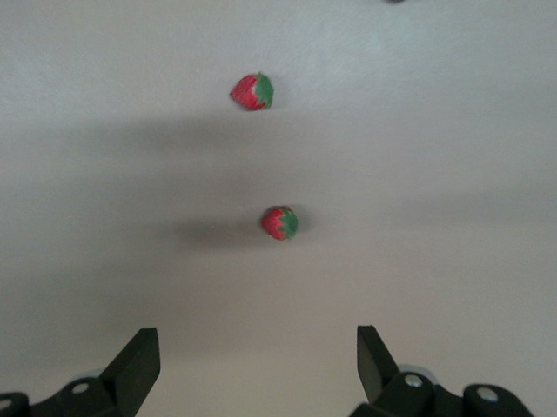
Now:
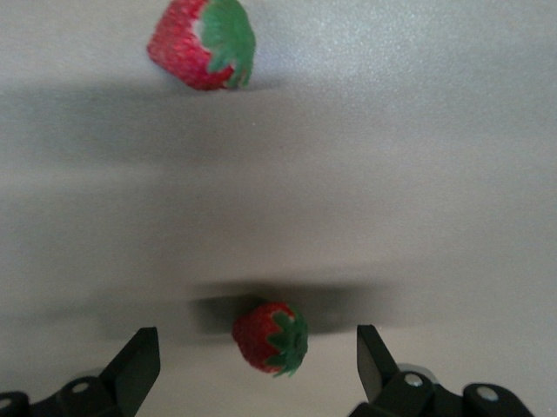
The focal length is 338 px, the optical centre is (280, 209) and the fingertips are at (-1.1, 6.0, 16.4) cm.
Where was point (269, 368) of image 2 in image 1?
[279, 232]
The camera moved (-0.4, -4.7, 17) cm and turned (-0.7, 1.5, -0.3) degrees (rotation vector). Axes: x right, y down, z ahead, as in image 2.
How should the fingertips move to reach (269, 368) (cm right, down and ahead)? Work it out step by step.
Same point in image 1: (279, 232)
Lens distortion: small
Without the rotation = (279, 232) rotated by (0.7, -1.5, 0.3) degrees = (270, 228)
Disparity in y = 228 − 368 = -140 px
Pixels from centre = 228 − 209 = 19 px
Depth = (focal length × move down − pixels from centre × move ahead) / disparity = (338 × (-4.7) − 19 × 17) / (-140) = (-1588.6 − 323) / (-140) = -1911.6 / (-140) = 13.7 cm
Right of the camera = (x − centre x) × depth / focal length = (269 − 280) × 13.7 / 338 = -0.4 cm
Down from the camera = (y − centre y) × depth / focal length = (368 − 209) × 13.7 / 338 = 6.4 cm
From the fingertips = (right, down, depth) − fingertips = (-0.4, 6.4, 13.7) − (-1.1, 6.0, 16.4) = (0.7, 0.4, -2.7) cm
Between the fingers? maybe
